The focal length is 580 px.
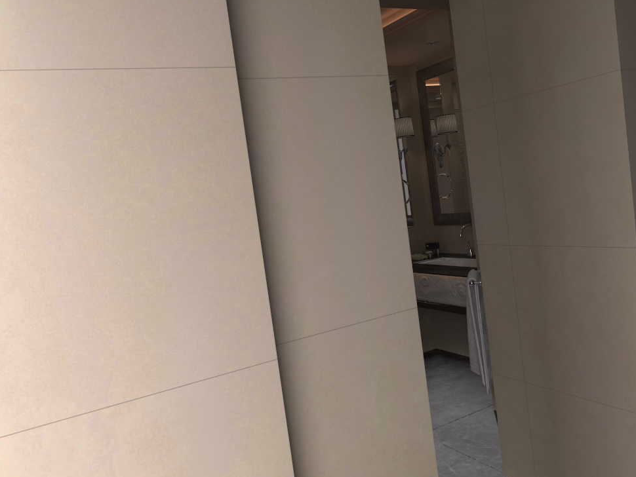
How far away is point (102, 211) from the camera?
3.61 feet

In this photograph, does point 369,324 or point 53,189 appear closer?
point 53,189

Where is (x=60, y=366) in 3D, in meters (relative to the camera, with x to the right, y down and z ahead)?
(-0.47, 0.23, 1.07)

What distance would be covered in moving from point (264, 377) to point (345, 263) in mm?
376

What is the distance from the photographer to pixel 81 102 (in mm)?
1082

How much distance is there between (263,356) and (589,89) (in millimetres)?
1638

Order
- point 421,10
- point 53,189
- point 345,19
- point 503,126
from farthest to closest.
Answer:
point 421,10, point 503,126, point 345,19, point 53,189

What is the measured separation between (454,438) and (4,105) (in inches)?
120

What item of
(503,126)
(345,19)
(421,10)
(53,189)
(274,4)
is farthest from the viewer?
(421,10)

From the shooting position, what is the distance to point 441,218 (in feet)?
16.1

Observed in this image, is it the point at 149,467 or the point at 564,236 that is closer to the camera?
the point at 149,467

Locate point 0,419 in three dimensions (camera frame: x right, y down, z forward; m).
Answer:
(-0.55, 0.32, 1.02)

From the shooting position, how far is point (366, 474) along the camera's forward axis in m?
1.52

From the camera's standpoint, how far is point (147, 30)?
3.73 ft

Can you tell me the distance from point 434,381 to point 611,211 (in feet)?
8.20

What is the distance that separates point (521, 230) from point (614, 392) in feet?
2.42

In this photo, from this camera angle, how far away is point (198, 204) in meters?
1.19

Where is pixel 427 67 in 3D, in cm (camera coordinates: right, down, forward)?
(90, -140, 476)

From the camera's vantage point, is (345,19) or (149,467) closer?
(149,467)

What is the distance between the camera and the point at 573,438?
246 centimetres

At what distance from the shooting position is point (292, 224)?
4.64 feet

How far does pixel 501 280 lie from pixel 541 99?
32.7 inches

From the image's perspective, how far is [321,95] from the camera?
1.45 meters
